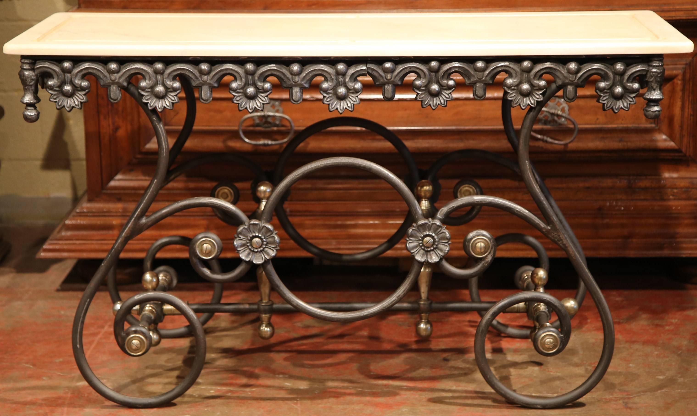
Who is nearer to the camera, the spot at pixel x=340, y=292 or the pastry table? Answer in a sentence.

It looks like the pastry table is nearer.

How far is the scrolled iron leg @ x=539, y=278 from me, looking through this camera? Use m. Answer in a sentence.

The scrolled iron leg @ x=539, y=278 sits about 2.55 m away.

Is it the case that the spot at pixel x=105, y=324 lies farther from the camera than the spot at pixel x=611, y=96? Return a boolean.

True

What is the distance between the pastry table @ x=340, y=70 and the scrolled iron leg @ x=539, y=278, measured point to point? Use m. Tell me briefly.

Just about 0.69 m.

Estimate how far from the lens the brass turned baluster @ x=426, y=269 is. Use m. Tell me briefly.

2.57 m, roughly.

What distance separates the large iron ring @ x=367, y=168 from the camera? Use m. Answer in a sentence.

It's about 2.45 m away.

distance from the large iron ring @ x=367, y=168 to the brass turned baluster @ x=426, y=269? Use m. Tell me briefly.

0.29 m or so.

